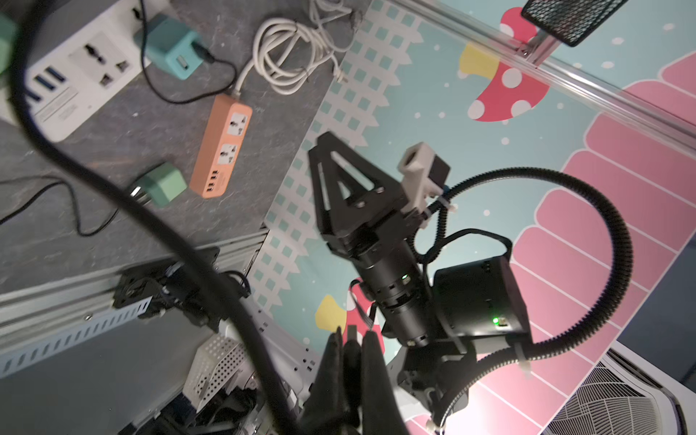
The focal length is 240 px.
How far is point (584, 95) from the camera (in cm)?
58.8
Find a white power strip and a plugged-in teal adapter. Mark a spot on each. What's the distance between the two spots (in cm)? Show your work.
White power strip: at (88, 68), depth ≈ 20.6 cm
Plugged-in teal adapter: at (170, 52), depth ≈ 21.6 cm
Gap in the image plane ≈ 6.6 cm
Depth gap = 21.6 − 20.6 = 1.0 cm
Straight-line distance = √(gap in the image plane² + depth gap²) = √(6.6² + 1.0²) = 6.7 cm
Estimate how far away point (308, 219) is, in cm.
74.8
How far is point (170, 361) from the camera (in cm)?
64.8
